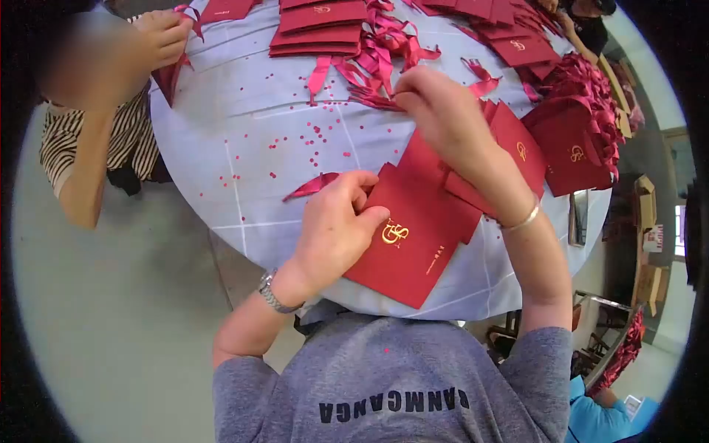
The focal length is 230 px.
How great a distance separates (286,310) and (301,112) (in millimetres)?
251

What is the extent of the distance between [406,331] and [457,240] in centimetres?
14.3

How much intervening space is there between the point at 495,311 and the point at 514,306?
0.156 ft

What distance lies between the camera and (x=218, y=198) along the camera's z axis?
267 millimetres

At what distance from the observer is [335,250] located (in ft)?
0.672

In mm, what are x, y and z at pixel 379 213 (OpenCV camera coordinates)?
(24, -21, 243)

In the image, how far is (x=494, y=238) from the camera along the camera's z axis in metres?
0.293

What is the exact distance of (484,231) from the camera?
0.959ft

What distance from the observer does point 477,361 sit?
210mm

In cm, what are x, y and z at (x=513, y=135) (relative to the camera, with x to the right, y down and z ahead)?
(23.0, -14.5, 25.4)

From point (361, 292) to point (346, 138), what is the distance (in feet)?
0.655

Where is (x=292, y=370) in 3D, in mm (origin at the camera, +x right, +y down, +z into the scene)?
(-80, 168, 231)

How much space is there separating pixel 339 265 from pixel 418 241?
0.115m

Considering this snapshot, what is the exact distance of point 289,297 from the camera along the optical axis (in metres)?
0.211

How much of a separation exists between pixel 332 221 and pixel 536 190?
0.309 meters

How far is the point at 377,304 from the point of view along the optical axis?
0.285 meters

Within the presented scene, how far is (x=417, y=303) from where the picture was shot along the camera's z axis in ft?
0.946

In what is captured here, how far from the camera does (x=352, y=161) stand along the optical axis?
0.280 meters
